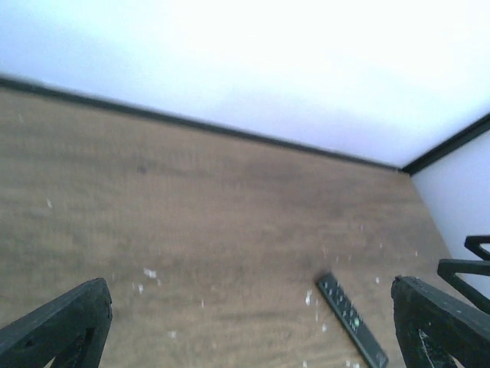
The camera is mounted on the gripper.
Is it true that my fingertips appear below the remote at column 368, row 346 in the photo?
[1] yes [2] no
[2]
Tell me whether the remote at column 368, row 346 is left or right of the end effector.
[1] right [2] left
[1]
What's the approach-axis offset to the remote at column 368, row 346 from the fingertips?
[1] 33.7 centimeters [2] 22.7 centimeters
[2]
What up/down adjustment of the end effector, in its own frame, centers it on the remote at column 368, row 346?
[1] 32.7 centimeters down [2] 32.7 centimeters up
[1]
